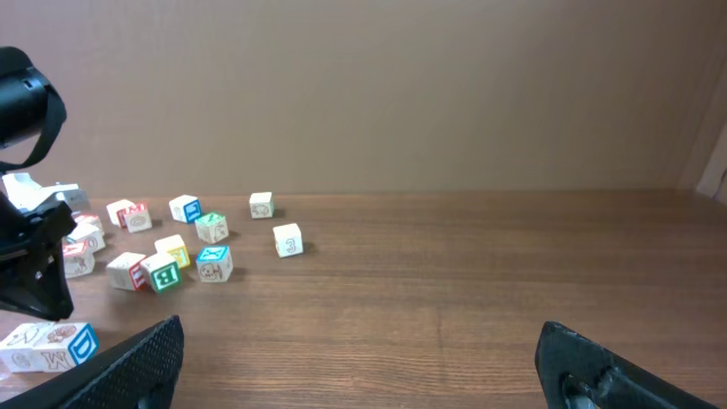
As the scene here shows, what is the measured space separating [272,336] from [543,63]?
530mm

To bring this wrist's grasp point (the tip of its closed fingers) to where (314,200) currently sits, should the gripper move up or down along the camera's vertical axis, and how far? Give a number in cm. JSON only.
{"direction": "up", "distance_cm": 4.0}

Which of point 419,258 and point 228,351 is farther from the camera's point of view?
point 419,258

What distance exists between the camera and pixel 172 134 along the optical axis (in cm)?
60.7

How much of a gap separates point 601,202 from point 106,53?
2.636ft

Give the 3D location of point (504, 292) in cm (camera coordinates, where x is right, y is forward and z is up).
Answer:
(15.5, 39.2, -9.5)

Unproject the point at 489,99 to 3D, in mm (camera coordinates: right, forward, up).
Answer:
(201, 572, 162)

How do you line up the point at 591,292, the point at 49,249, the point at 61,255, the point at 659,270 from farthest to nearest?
the point at 659,270 → the point at 591,292 → the point at 61,255 → the point at 49,249

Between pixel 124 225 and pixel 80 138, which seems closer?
pixel 124 225

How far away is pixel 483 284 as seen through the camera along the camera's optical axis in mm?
405

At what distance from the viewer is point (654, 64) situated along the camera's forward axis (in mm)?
546

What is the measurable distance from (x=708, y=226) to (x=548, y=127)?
252 millimetres

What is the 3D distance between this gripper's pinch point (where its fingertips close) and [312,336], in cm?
26.5

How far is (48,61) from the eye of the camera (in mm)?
559

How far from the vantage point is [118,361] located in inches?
2.78

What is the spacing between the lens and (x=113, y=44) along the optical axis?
548mm

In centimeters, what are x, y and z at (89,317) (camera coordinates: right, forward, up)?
(-27.4, 37.0, -11.6)

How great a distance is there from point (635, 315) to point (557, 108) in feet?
1.12

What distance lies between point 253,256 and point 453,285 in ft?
0.81

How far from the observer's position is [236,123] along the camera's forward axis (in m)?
0.60

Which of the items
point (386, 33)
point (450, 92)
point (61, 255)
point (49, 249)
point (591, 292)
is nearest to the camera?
point (49, 249)

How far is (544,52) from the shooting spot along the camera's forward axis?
541 millimetres

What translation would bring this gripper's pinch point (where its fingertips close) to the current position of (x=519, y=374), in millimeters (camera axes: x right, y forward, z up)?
(131, 204, -105)

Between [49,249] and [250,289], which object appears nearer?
[49,249]

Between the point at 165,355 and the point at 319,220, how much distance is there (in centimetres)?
46.0

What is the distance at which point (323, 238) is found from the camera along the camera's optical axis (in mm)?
501

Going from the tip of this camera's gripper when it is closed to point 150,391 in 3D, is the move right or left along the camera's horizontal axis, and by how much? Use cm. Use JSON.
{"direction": "left", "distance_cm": 4.7}
